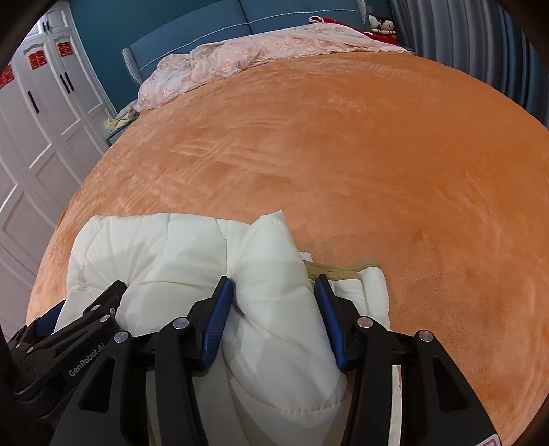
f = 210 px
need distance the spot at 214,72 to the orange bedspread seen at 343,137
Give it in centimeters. 104.7 centimeters
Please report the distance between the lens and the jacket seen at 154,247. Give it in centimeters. 13.1 centimeters
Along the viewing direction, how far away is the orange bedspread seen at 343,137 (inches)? 9.5 inches
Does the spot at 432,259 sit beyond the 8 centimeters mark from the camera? yes
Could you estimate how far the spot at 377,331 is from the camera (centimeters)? 6.6 centimeters
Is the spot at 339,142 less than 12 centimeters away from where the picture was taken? no
